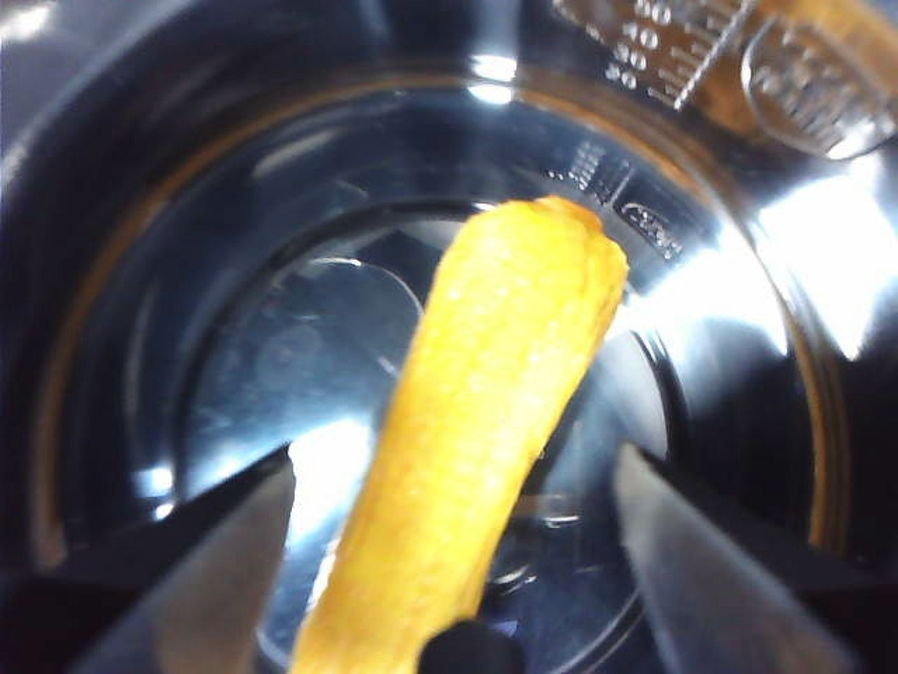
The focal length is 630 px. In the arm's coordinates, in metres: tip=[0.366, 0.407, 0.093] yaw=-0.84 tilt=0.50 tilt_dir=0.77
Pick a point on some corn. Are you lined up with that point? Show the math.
Corn: pixel (470, 448)
Where the gripper would land: (459, 457)
Gap right in the picture ≈ 0.002 m
Gap up in the picture ≈ 0.002 m
Picture right, in the arm's axes = (cos(yaw), sin(yaw)) = (cos(-0.84), sin(-0.84)) = (0.667, -0.745)
Picture up, in the arm's axes = (-sin(yaw), cos(yaw)) = (0.745, 0.667)
Move = gap right * picture right + gap up * picture up = 0.002 * (0.667, -0.745) + 0.002 * (0.745, 0.667) = (0.003, 0.000) m
Target = tip + move = (0.366, 0.407) + (0.003, 0.000) = (0.369, 0.407) m
Distance to move = sqrt(0.003^2 + 0.000^2) = 0.003 m
Lined up (within 0.02 m)? 0.003 < 0.02, so yes
